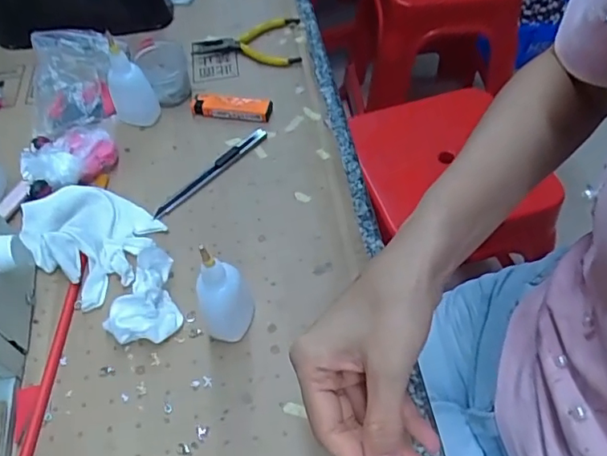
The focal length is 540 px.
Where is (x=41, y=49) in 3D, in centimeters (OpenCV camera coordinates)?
(-30.0, -20.4, 60.7)

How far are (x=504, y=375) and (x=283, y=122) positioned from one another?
0.993ft

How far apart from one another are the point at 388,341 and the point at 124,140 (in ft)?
1.206

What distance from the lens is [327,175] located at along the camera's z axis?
0.497 meters

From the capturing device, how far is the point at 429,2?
1.137 m

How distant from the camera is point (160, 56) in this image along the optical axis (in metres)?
0.573

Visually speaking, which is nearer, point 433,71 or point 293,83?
point 293,83

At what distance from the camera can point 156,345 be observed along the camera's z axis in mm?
401

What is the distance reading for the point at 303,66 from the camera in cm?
59.3

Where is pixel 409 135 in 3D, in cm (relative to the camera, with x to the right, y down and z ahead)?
(19.7, -17.3, 100.8)

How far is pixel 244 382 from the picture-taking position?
1.261 feet

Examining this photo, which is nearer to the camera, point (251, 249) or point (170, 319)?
point (170, 319)

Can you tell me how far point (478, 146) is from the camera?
0.352 metres

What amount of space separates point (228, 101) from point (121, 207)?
0.508 ft

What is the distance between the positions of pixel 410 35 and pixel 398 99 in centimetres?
21.8

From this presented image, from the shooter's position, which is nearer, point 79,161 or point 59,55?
point 79,161

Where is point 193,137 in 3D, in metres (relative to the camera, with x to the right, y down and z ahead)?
(-0.111, -0.091, 0.538)

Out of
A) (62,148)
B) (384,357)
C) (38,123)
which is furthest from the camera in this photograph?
(38,123)

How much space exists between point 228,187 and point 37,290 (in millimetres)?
182

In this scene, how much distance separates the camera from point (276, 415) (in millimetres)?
370

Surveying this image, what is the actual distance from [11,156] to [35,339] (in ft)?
0.912

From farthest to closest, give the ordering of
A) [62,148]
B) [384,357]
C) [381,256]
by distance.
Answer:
1. [62,148]
2. [381,256]
3. [384,357]

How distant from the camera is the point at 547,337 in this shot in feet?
1.251
